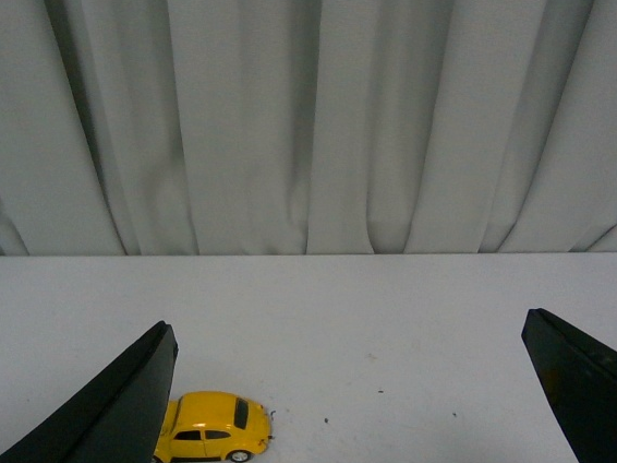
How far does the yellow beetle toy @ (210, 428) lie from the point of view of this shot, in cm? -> 31.0cm
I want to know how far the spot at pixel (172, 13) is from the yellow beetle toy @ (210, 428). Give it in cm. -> 34.7cm
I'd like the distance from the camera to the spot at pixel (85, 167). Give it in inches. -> 19.2in
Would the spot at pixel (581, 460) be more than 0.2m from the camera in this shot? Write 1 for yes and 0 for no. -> 0
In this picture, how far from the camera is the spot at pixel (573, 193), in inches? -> 19.8in
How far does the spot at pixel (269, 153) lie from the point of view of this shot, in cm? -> 47.2cm
